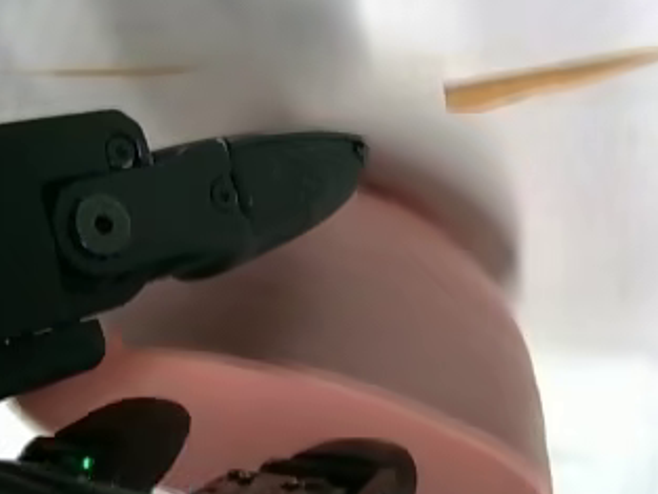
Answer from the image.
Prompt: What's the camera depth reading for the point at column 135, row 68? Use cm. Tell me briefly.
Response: Roughly 16.6 cm from the viewpoint.

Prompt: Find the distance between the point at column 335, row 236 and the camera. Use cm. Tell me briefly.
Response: Its depth is about 14.9 cm.

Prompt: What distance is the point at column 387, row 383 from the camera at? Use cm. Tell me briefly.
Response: About 13.4 cm from the camera.

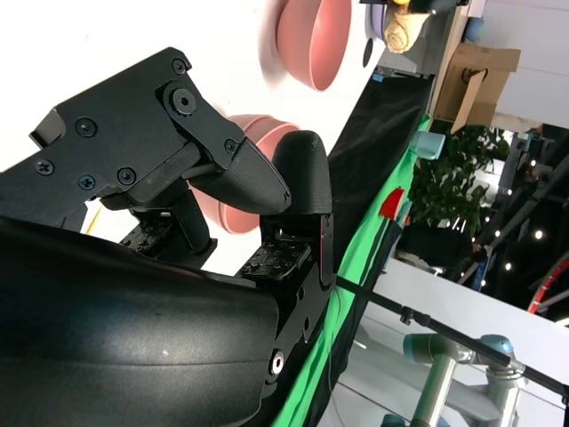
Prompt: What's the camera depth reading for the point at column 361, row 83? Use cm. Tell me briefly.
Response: Roughly 69.9 cm from the viewpoint.

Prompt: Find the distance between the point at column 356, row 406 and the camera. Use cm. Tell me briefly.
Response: Its depth is about 235.7 cm.

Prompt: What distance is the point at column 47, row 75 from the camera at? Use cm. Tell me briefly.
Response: About 19.1 cm from the camera.

